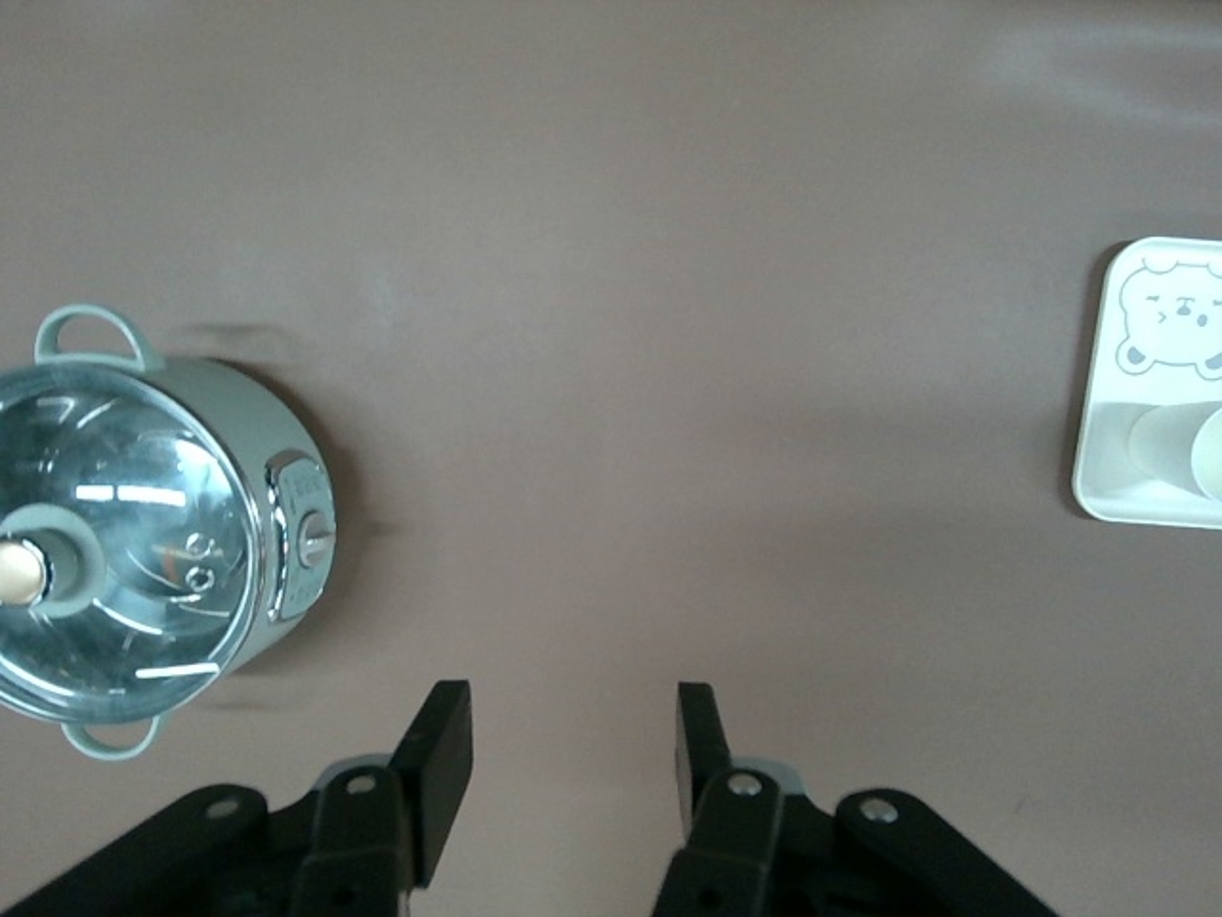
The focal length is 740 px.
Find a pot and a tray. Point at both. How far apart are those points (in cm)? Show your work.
Pot: at (144, 526), depth ≈ 54.4 cm
Tray: at (1146, 383), depth ≈ 58.2 cm
Gap across the image ≈ 77.8 cm
Depth gap = 58.2 - 54.4 = 3.8 cm
Distance = √(gap across the image² + depth gap²) = √(77.8² + 3.8²) = 77.9 cm
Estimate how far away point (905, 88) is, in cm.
55.9
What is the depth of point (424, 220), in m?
0.579
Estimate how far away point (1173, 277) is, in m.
0.571
